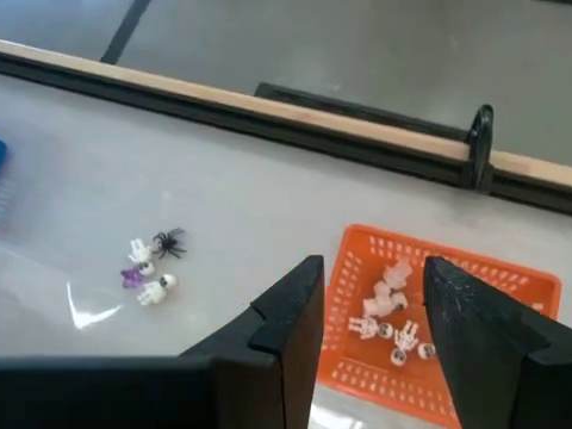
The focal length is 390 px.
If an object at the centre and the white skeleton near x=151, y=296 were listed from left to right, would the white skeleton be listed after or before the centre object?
before
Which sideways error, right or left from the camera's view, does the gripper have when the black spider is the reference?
right
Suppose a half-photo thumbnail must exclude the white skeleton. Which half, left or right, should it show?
right
